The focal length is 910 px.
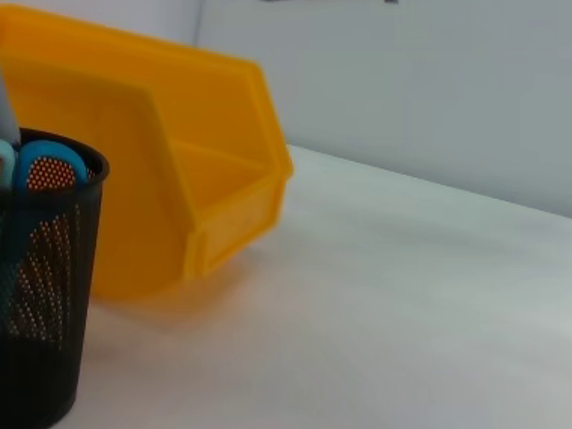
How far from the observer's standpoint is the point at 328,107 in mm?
878

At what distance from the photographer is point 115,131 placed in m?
0.450

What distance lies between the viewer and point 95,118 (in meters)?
0.452

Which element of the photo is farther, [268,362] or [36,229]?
[268,362]

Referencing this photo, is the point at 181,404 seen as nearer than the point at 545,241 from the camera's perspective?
Yes

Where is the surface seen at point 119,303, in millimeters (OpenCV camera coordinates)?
(-88, 47, 491)

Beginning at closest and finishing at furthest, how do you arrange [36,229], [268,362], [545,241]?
[36,229] < [268,362] < [545,241]

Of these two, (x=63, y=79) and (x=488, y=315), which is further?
(x=488, y=315)

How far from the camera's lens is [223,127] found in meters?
0.566

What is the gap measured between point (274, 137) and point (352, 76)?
319 millimetres

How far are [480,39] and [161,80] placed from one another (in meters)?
0.357

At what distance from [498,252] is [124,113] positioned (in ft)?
1.129

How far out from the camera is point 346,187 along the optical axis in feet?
2.551

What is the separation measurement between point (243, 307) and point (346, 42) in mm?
410

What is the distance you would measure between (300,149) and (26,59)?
445mm

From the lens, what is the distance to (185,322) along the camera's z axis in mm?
484

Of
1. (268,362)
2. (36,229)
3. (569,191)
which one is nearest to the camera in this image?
(36,229)

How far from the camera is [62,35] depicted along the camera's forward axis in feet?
1.935

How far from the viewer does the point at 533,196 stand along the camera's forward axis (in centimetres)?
83.4

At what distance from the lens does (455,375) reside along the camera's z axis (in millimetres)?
480

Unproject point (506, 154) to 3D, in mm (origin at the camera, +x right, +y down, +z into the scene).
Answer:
(201, -55, 833)

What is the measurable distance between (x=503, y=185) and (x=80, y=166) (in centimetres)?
57.1

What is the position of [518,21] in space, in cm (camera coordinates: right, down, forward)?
(20.4, -16.9, 79.9)
